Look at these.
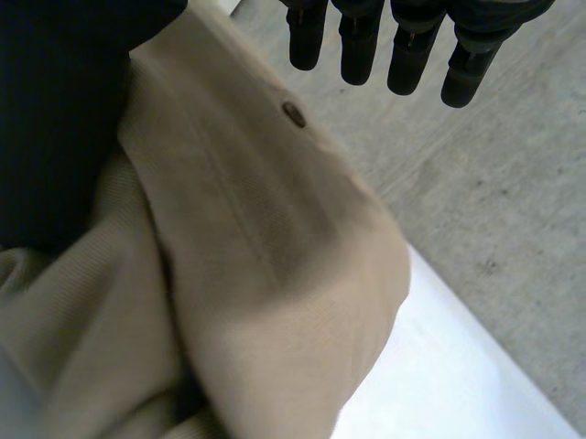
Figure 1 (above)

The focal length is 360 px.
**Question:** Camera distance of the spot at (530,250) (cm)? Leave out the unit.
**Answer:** 55.4

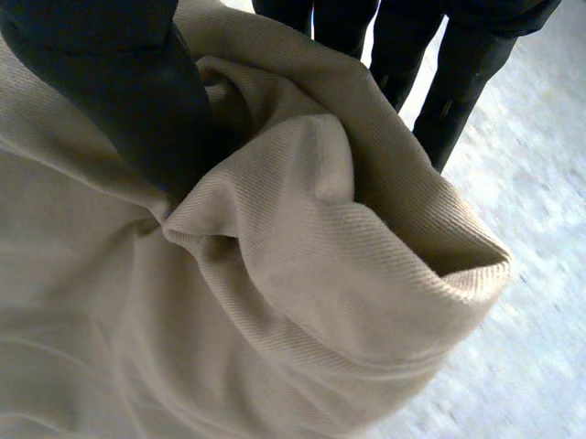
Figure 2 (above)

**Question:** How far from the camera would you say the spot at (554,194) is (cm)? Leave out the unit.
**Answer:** 71.3

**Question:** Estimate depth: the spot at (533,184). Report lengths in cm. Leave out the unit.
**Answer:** 70.9

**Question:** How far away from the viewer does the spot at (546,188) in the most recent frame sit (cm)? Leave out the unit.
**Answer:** 71.3

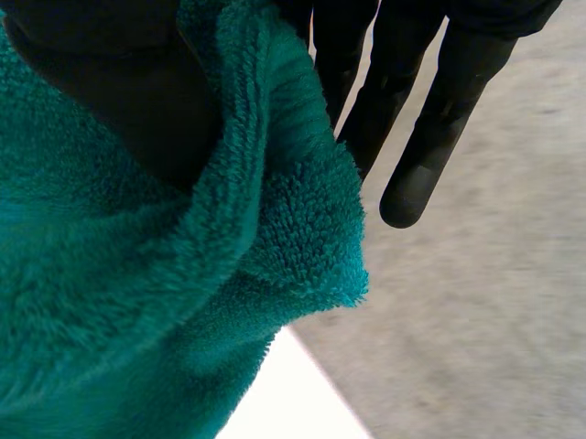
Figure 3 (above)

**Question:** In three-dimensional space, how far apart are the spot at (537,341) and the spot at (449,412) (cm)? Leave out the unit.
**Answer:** 17.8

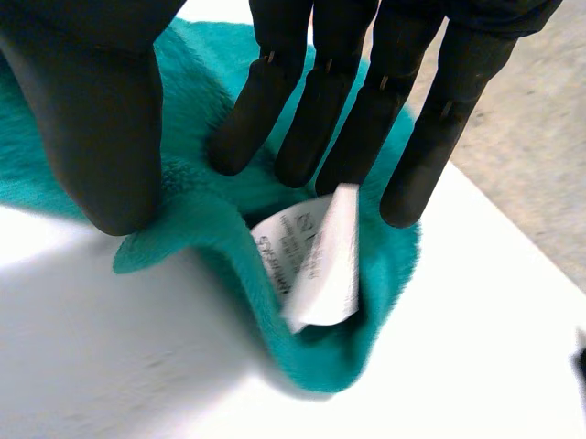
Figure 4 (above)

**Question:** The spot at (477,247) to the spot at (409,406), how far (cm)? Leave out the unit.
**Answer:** 23.8

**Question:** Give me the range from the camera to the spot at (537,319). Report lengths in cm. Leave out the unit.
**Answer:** 31.2

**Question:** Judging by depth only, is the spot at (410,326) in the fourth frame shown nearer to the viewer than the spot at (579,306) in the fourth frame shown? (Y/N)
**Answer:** Y

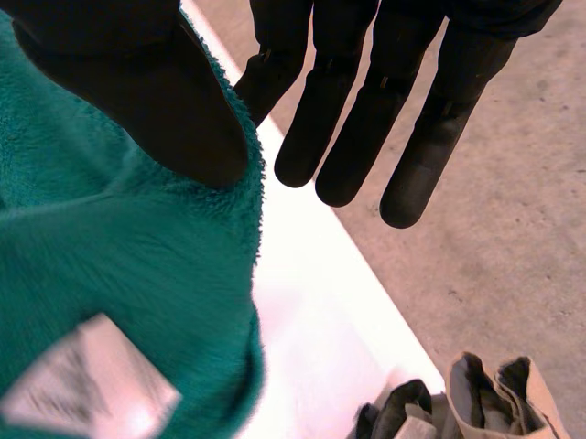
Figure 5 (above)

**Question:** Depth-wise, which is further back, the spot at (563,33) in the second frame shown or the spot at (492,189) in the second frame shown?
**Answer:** spot at (563,33) in the second frame shown

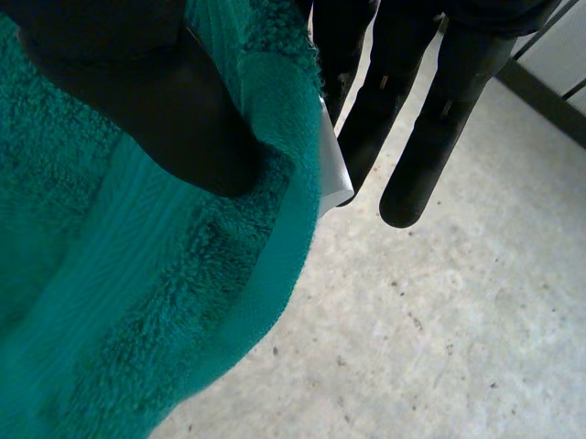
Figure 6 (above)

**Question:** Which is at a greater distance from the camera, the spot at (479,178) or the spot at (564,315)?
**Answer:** spot at (479,178)

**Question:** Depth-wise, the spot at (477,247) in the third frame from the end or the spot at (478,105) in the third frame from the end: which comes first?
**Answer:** spot at (477,247) in the third frame from the end

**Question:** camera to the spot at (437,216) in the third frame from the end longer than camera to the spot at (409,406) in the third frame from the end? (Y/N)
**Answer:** Y

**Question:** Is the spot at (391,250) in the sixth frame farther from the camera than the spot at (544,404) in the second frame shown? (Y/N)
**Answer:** Y

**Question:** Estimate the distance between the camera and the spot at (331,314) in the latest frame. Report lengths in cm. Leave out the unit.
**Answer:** 60.6

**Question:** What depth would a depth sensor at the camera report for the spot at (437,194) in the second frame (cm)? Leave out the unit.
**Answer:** 7.4

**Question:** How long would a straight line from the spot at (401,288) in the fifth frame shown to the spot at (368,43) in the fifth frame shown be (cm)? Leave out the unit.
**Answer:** 46.9

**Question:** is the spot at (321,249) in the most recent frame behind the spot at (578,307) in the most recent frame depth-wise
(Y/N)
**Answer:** N

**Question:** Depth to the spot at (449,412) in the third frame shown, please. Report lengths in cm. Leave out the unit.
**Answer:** 58.0

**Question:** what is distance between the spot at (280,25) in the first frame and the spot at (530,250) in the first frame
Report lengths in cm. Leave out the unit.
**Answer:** 66.6

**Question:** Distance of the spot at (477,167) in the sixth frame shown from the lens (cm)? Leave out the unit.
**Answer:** 93.0

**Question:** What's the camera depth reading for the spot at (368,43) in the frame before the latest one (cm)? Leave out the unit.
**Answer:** 67.3

